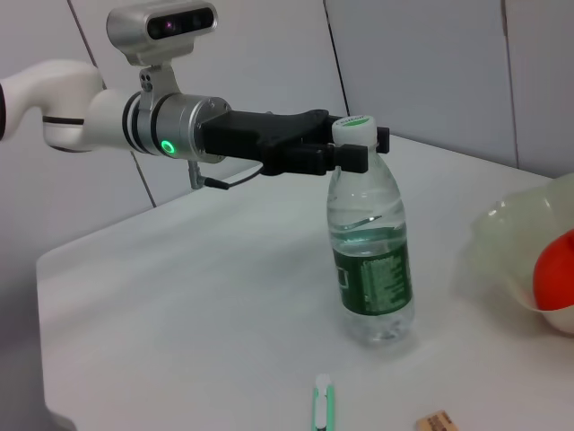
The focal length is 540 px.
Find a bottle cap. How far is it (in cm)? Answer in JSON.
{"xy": [357, 129], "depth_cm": 37.4}
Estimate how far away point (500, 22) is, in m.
0.63
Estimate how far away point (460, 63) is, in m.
0.71
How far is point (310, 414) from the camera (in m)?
0.41
